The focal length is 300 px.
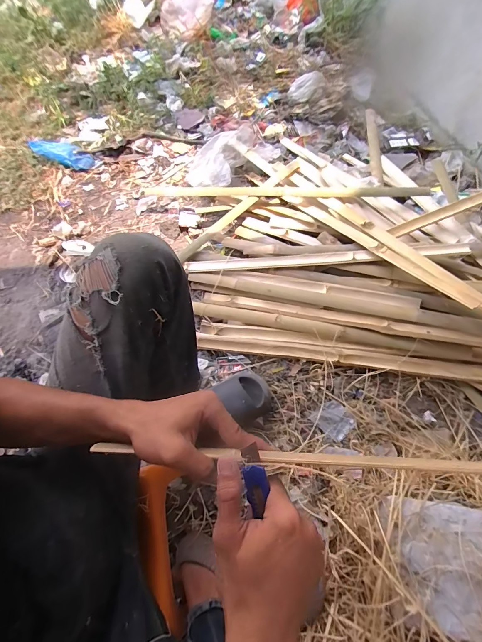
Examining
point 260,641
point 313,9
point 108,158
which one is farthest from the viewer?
point 313,9

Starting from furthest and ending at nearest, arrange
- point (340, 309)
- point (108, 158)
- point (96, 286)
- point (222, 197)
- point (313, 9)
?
1. point (313, 9)
2. point (108, 158)
3. point (222, 197)
4. point (340, 309)
5. point (96, 286)

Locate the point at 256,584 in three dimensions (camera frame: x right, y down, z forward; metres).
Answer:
(0.012, 0.209, 0.239)

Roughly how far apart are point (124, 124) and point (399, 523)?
162.3cm

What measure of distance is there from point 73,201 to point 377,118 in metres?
1.321

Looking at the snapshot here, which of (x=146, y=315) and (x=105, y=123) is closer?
(x=146, y=315)

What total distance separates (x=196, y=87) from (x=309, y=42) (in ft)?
2.455

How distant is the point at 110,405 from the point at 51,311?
708 mm

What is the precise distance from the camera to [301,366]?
0.812 meters

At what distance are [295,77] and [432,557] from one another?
1790mm

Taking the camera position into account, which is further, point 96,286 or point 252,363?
point 252,363

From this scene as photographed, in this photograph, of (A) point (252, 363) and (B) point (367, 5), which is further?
(B) point (367, 5)

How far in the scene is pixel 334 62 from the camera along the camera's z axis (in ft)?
4.929

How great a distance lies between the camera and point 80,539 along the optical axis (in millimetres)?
341

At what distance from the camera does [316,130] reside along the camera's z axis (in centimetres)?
132.3

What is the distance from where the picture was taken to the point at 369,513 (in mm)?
598

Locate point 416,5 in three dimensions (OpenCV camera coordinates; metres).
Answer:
(0.741, -1.331, 1.267)

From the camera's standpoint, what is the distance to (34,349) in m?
0.843

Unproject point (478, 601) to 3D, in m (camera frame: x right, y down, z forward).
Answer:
(0.399, 0.470, 0.504)

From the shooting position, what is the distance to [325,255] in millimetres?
851

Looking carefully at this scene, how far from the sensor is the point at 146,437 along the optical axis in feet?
0.951

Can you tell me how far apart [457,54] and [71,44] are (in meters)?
1.623

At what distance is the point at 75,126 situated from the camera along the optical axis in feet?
4.125
